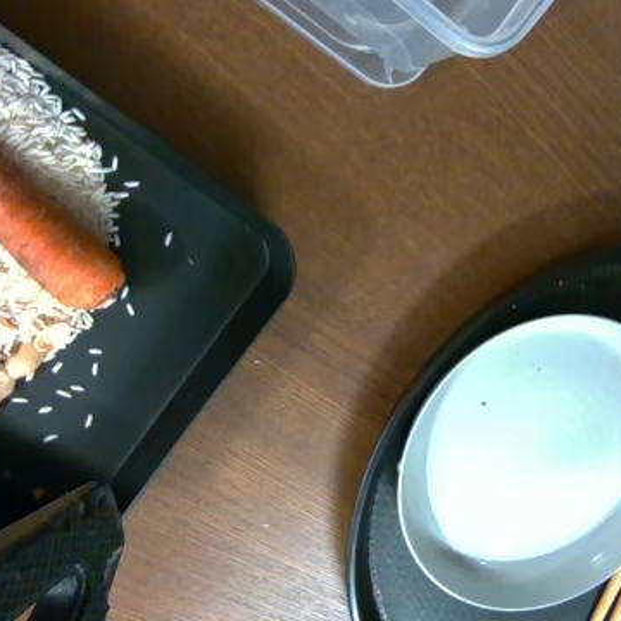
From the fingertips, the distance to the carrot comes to 7.7 inches.
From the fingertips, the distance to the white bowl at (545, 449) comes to 10.6 inches.
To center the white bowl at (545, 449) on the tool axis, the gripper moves 3.6 inches right and 6.1 inches down.
